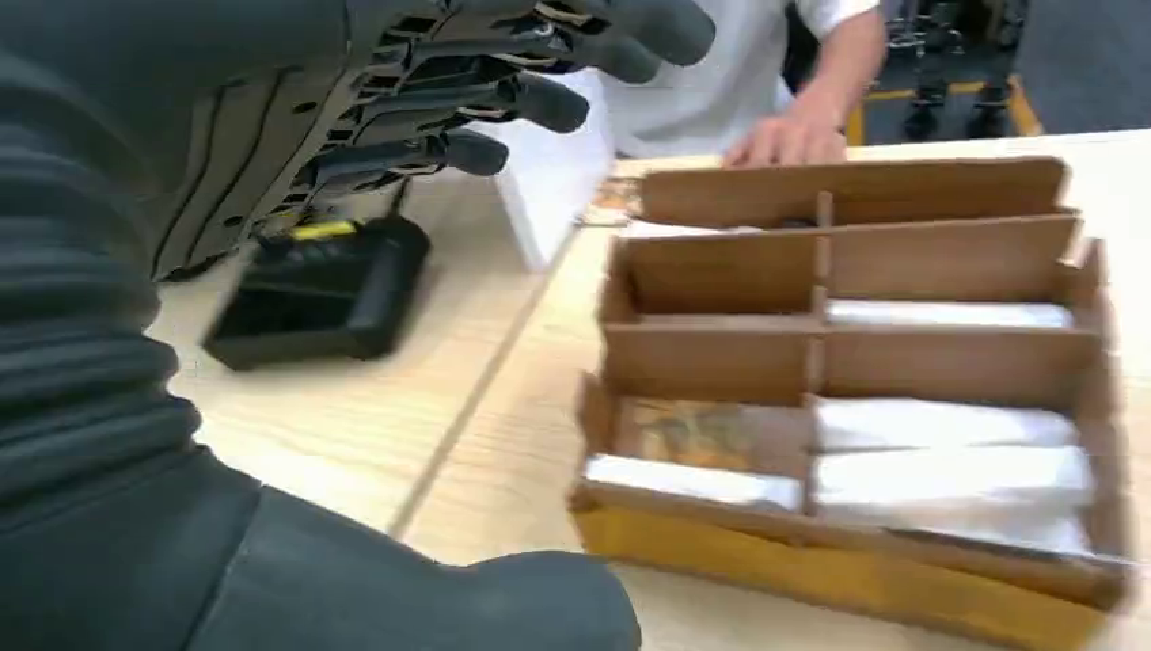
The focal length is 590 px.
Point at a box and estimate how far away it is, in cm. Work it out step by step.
Pixel: (949, 231)
Endpoints: (839, 167), (853, 610)
Size in pixels = √((853 − 839)² + (610 − 167)²) = 443 px
Real size ≈ 19.8 cm
Distance = focal length × real size / size in pixels = 590 × 19.8 / 443 = 26.4 cm
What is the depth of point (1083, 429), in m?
0.219
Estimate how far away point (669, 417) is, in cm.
30.3
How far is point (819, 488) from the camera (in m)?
0.242
